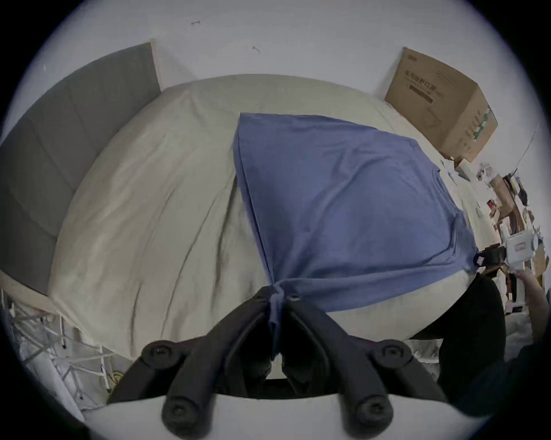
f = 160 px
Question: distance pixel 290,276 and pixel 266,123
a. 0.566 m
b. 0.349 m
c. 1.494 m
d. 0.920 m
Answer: b

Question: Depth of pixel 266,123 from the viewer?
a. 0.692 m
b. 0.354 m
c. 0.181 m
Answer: b

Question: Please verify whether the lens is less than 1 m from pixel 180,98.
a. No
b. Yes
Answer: b

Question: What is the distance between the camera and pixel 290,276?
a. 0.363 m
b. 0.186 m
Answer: b

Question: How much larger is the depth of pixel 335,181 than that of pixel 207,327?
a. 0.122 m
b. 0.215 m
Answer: a

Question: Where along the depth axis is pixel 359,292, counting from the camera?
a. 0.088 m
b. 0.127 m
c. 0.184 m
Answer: c

